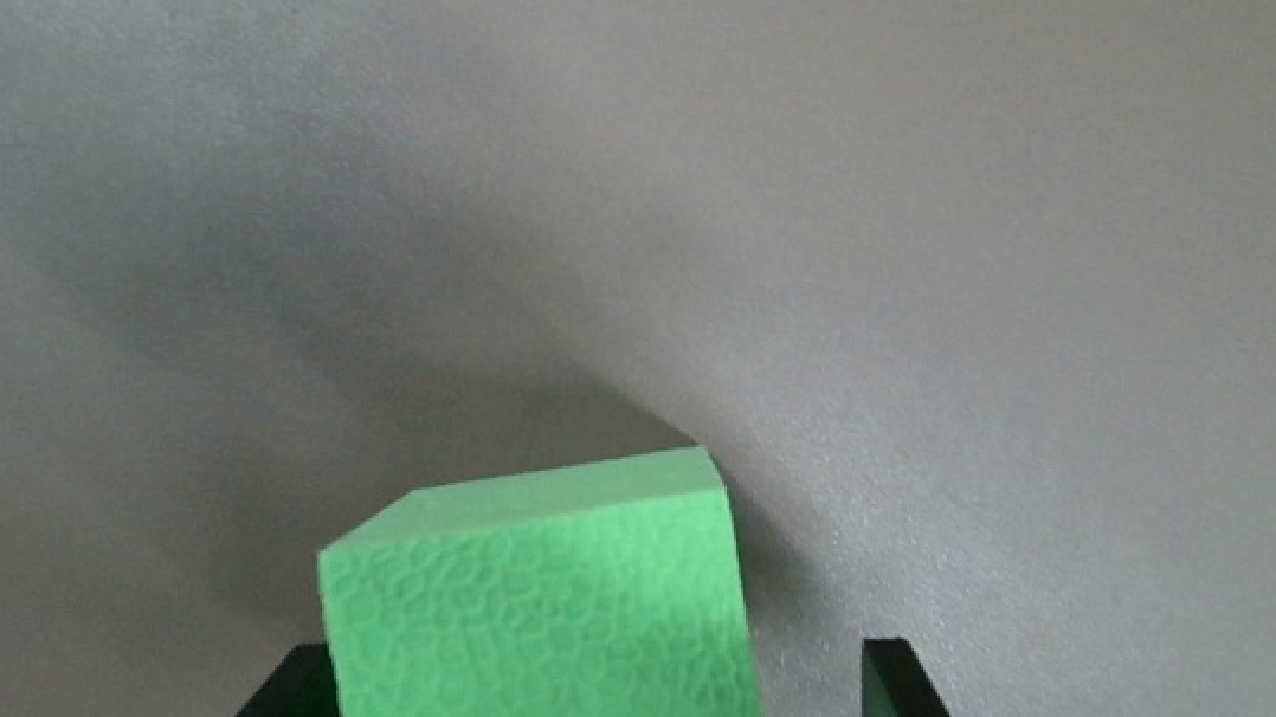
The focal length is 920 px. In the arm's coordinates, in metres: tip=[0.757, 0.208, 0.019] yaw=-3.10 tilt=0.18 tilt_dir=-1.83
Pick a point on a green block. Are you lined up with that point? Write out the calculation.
Green block: at (543, 637)
Spot straight below the gripper: (605, 656)
Offset right in the picture ≈ -0.008 m
Offset up in the picture ≈ 0.013 m
Picture right, in the arm's axes = (cos(yaw), sin(yaw)) = (cos(-3.10), sin(-3.10)) = (-0.999, -0.042)
Picture up, in the arm's axes = (-sin(yaw), cos(yaw)) = (0.042, -0.999)
Move = offset right × picture right + offset up × picture up = -0.008 × (-0.999, -0.042) + 0.013 × (0.042, -0.999) = (0.009, -0.013) m
New position = tip + move = (0.757, 0.208) + (0.009, -0.013) = (0.766, 0.195) m
Distance to move = √(0.009² + (-0.013)²) = 0.016 m
Lined up (within 0.02 m)? 0.016 < 0.02, so yes
